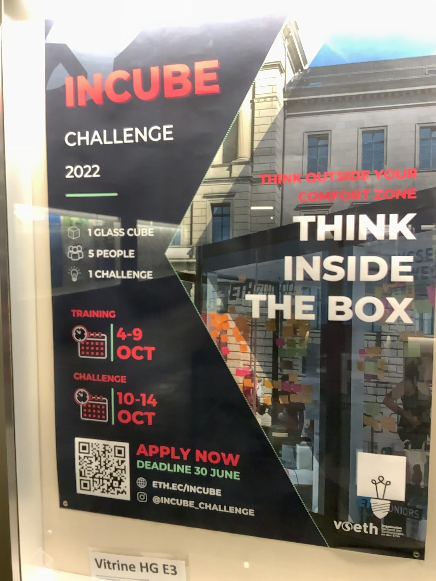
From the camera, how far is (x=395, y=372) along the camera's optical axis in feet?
3.20

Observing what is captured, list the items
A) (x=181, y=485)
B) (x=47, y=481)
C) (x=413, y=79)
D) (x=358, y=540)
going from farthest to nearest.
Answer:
(x=47, y=481)
(x=181, y=485)
(x=358, y=540)
(x=413, y=79)

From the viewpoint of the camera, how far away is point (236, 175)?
1.02 meters

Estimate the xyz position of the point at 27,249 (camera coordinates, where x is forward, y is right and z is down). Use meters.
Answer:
(1.15, -0.45, -0.08)

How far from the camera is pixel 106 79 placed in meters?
1.08

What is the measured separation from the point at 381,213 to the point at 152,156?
0.50m

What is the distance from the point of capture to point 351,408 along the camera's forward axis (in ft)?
3.30

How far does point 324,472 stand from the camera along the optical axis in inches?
40.5

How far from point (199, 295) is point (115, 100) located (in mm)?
471

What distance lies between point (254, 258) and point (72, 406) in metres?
0.57

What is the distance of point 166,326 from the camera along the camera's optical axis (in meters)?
1.10

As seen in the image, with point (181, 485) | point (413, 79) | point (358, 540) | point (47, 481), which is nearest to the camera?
point (413, 79)

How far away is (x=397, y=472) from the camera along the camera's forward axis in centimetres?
99

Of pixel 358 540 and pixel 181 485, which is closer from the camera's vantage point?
pixel 358 540

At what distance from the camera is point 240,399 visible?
1.06 meters

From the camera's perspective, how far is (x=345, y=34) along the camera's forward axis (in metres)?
0.95

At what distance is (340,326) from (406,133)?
397 mm

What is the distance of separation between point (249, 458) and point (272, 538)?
184mm

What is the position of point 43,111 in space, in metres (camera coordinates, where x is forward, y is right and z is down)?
(1.14, -0.41, -0.40)

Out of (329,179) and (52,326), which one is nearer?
(329,179)

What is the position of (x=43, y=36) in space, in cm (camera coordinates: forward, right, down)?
(112, -40, -57)

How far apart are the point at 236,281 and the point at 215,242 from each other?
9 centimetres
